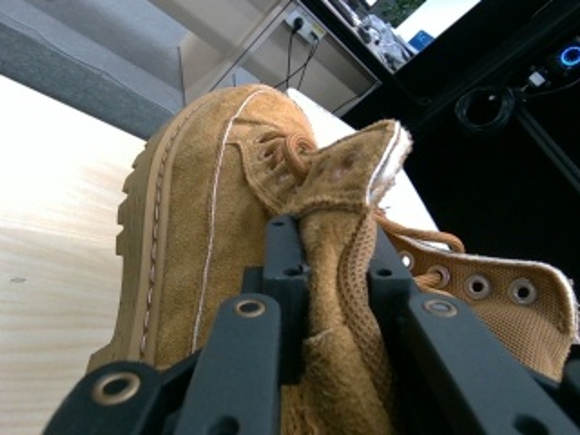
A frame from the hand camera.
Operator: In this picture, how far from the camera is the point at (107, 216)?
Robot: 14.3 inches.
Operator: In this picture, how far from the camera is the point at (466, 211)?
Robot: 45.7 inches.
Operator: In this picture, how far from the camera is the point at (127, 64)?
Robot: 64.7 inches.
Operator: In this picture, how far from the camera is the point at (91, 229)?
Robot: 13.5 inches.
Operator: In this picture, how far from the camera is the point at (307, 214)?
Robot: 4.2 inches.
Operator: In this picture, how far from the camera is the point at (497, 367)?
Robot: 2.2 inches.
